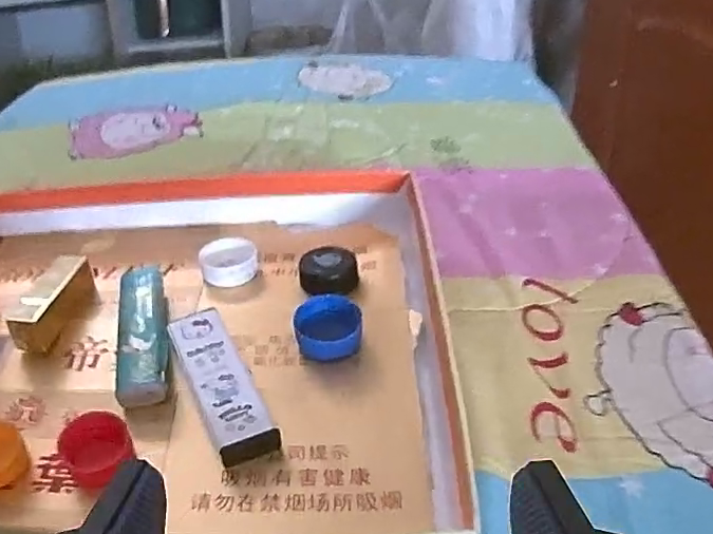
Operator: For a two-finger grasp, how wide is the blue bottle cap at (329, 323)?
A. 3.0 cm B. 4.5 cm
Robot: A. 3.0 cm
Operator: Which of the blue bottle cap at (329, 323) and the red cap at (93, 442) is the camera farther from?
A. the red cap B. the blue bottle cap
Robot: B. the blue bottle cap
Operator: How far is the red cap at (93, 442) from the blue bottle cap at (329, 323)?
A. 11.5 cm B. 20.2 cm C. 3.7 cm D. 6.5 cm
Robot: A. 11.5 cm
